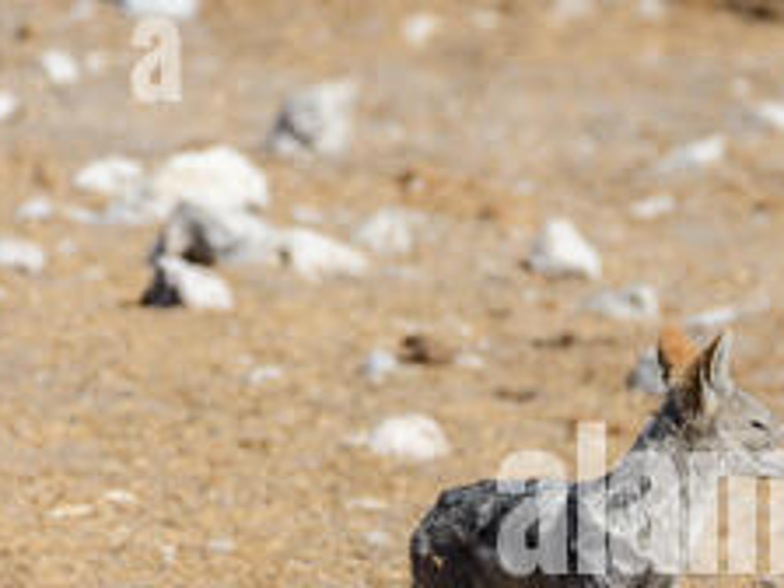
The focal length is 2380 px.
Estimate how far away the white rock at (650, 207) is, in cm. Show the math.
Endpoints: (630, 214), (675, 200)
Physical size ≈ 37.8 cm
Size in the image = √((675 - 630)² + (214 - 200)²) = 47 px
Depth = focal length · physical size / size in the image = 2380 · 37.8 / 47 = 1914.1 cm
